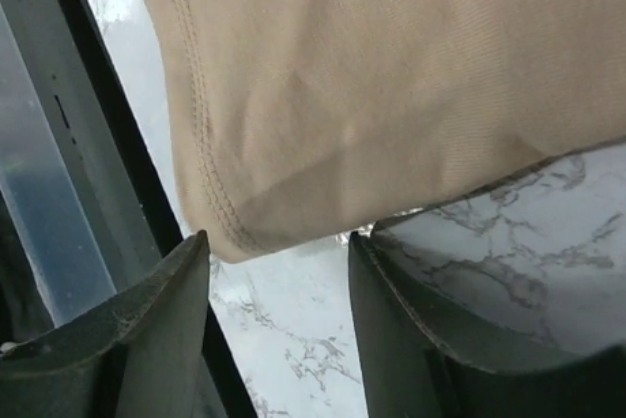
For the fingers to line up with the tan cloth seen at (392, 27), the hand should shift 2.4 cm right.
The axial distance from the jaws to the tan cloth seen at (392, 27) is 1.5 cm.
